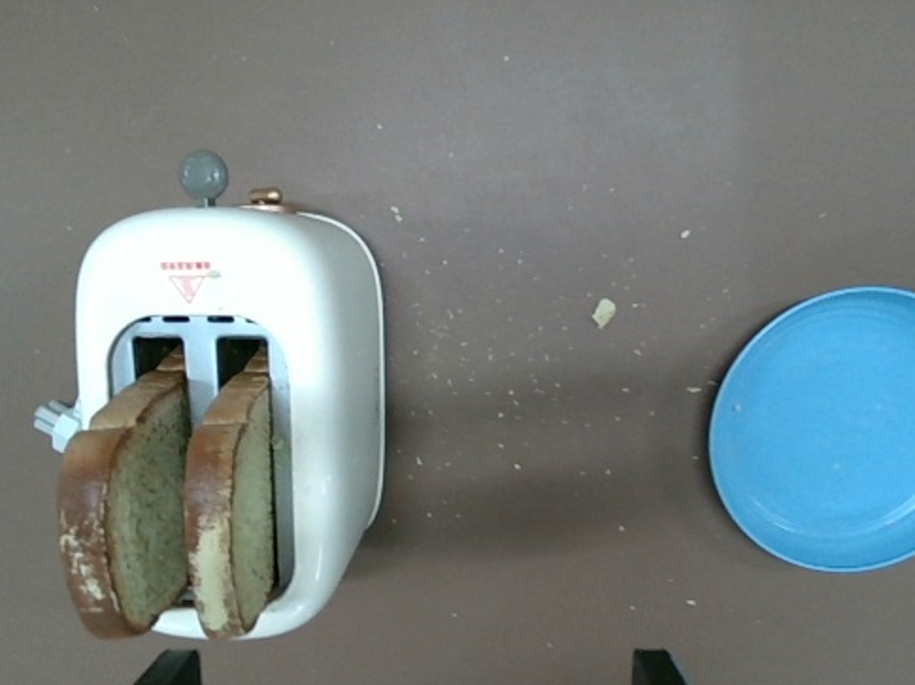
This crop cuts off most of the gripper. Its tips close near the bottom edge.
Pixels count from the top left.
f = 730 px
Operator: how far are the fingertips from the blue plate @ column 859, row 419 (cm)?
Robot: 44.9 centimetres.
